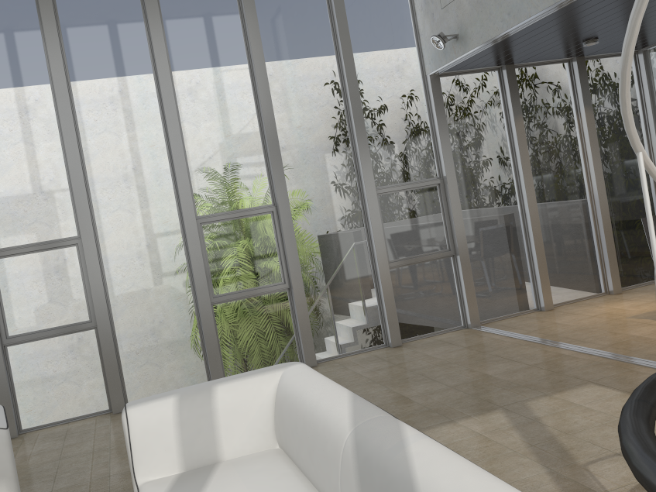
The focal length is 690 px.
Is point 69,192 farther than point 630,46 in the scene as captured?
Yes

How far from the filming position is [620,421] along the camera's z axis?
6.83 ft

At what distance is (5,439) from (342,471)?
189 cm

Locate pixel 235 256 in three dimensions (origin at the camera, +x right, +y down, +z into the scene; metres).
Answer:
(-0.89, 0.10, 6.61)

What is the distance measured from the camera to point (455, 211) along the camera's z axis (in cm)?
720

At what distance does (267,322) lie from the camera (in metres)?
6.70

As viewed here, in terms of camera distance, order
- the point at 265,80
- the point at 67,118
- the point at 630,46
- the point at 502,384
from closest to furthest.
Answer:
the point at 630,46
the point at 502,384
the point at 67,118
the point at 265,80

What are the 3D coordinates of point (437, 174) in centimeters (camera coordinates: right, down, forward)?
(116, -75, 726)

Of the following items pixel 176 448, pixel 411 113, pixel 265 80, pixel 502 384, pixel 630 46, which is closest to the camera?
pixel 630 46

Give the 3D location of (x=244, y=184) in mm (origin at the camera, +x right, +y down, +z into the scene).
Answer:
(-811, -594, 6639)

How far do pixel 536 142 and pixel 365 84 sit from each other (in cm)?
209

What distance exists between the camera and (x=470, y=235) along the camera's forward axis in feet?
24.2

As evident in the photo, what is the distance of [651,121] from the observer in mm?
7997

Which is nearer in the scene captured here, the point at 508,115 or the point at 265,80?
the point at 265,80

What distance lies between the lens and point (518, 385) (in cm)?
497

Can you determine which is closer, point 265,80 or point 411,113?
point 265,80

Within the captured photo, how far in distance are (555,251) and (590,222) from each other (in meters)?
0.56

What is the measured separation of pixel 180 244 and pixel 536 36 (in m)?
3.77

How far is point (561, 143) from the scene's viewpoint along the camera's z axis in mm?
7723

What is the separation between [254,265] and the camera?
666 centimetres

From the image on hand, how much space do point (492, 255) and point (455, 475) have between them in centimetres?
584

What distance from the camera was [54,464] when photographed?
4.95m

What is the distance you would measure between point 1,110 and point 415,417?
4.39 meters
